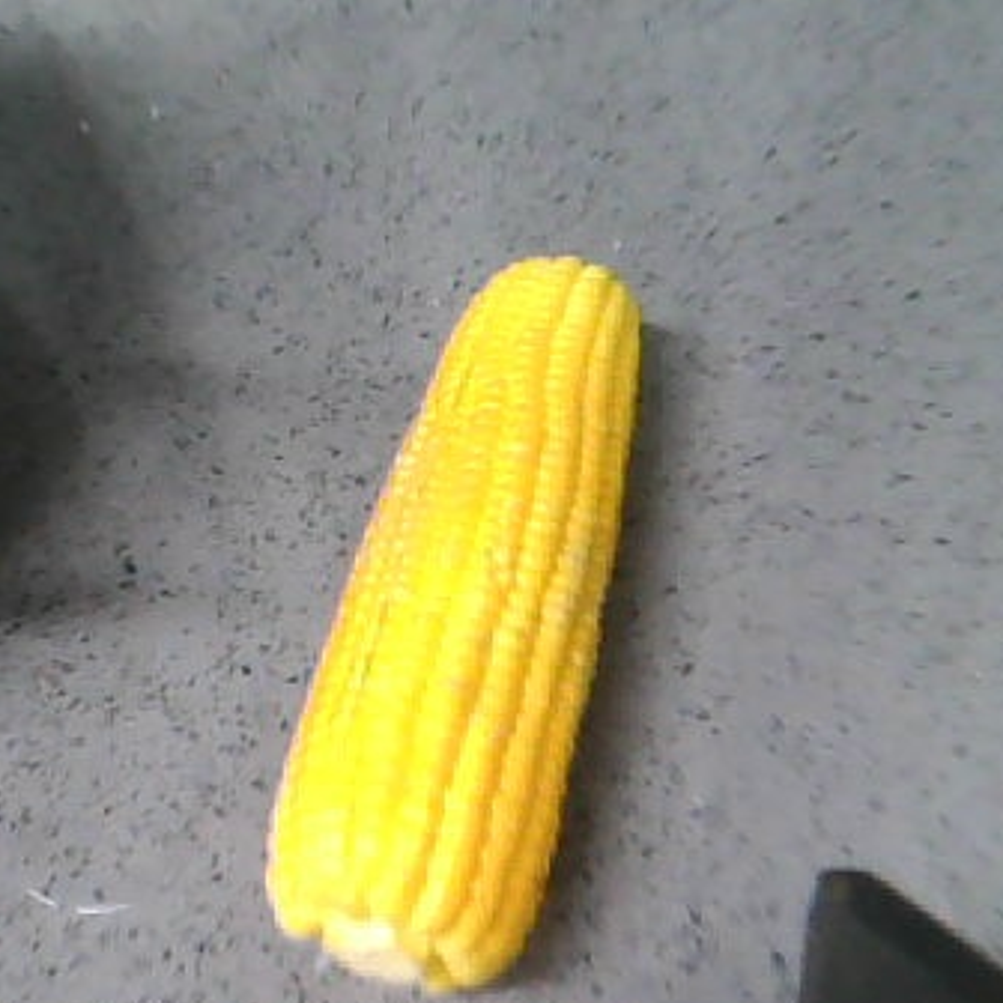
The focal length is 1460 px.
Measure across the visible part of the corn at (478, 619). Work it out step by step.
Actual size ≈ 4.8 cm
Endpoints: (348, 587), (595, 648)
Apparent size = √((595 − 348)² + (648 − 587)²) = 254 px
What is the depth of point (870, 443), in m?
0.323
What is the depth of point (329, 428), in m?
0.349
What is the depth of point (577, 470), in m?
0.286
